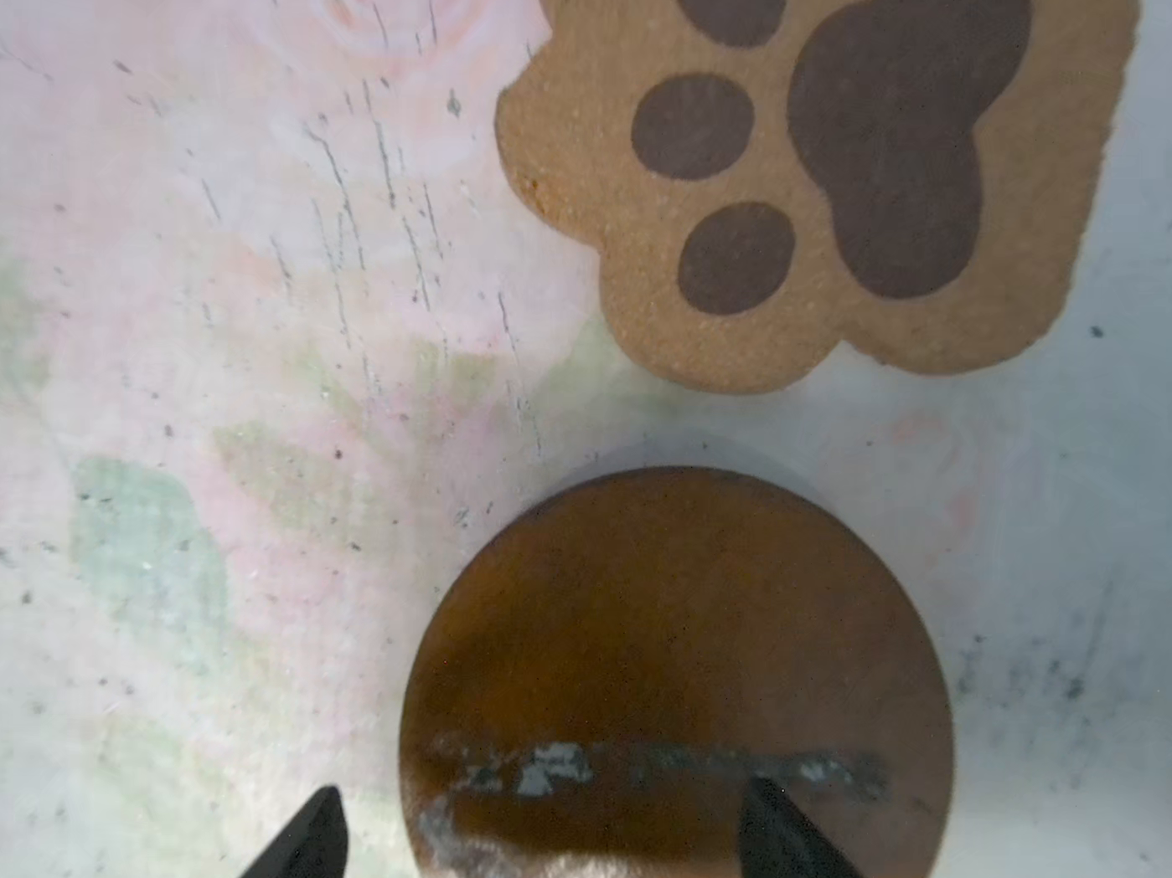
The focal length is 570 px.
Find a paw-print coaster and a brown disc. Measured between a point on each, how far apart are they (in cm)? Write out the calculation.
Paw-print coaster: pixel (816, 143), depth ≈ 11.6 cm
Brown disc: pixel (676, 639), depth ≈ 10.7 cm
Offset across the image ≈ 9.8 cm
Depth offset = 11.6 − 10.7 = 0.9 cm
Total distance = √(offset across the image² + depth offset²) = √(9.8² + 0.9²) = 9.8 cm
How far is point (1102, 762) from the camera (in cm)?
11.9
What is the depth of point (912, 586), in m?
0.120
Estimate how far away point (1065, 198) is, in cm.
11.5
